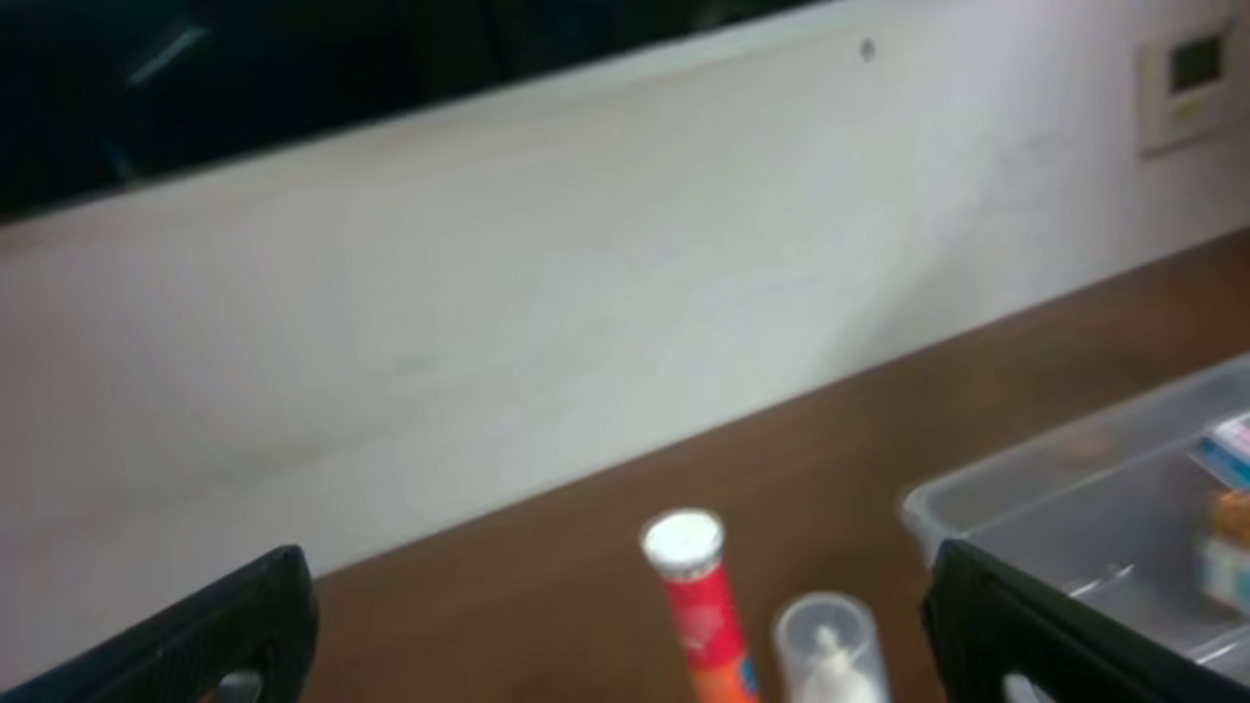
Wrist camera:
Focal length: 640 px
Question: Does the white cap @ (684, 536) surpass 6 centimeters in width? Reply YES or NO.
Answer: NO

Question: How far does the camera sit from the white cap @ (684, 536)?
Answer: 27.7 centimeters

